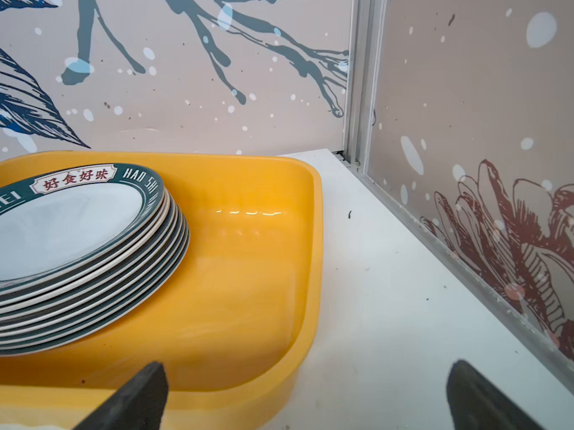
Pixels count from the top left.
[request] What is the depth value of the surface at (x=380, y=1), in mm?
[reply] About 400 mm
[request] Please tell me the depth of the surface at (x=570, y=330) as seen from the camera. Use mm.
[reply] About 235 mm
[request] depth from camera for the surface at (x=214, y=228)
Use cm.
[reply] About 34.0 cm
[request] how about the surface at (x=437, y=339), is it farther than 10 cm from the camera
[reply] Yes
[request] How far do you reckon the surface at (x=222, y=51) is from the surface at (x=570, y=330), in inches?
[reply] About 20.0 in
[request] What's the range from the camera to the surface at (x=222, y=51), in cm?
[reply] About 42.4 cm
